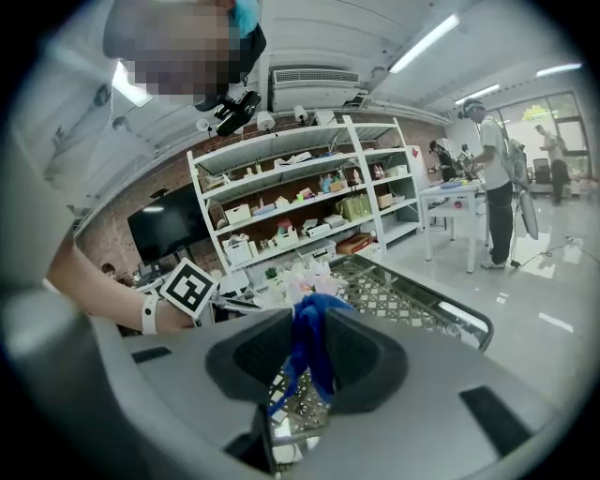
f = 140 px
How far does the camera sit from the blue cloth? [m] The depth of the blue cloth is 0.10 m.
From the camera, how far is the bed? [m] There isn't a bed in this view.
